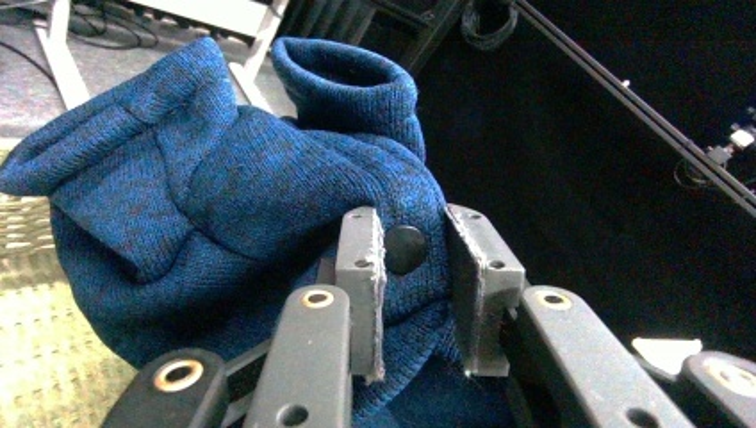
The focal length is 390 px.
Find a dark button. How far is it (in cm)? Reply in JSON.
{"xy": [405, 246], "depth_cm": 11.0}
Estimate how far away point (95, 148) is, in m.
0.12
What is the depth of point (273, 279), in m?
0.12
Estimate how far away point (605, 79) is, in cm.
125.4
